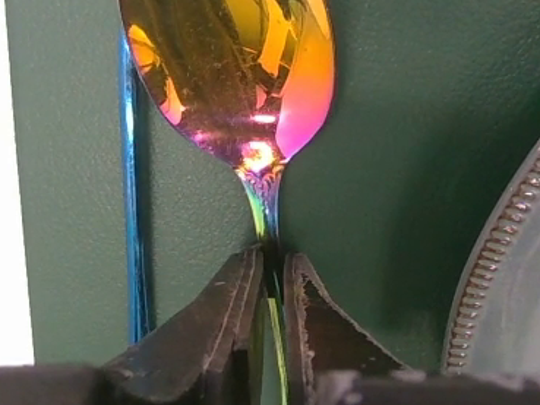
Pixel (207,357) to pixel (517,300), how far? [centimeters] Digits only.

7.9

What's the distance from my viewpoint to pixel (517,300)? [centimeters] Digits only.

12.6

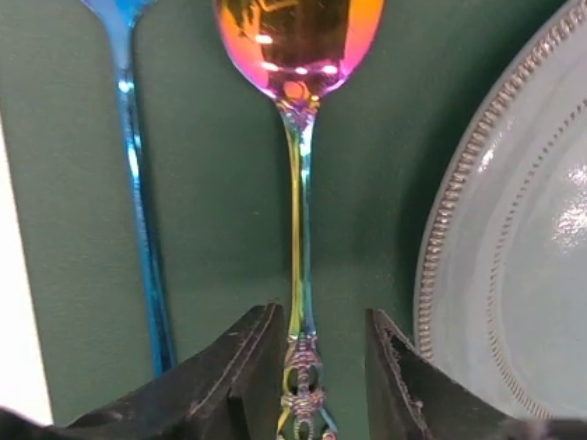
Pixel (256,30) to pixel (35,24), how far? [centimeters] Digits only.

5.6

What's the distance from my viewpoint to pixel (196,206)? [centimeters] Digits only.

16.4

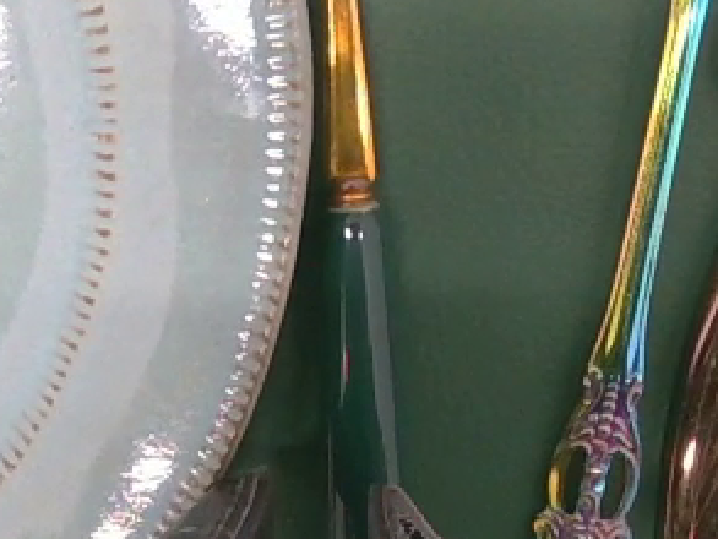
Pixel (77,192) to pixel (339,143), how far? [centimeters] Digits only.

4.0

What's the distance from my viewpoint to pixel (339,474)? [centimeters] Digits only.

15.7

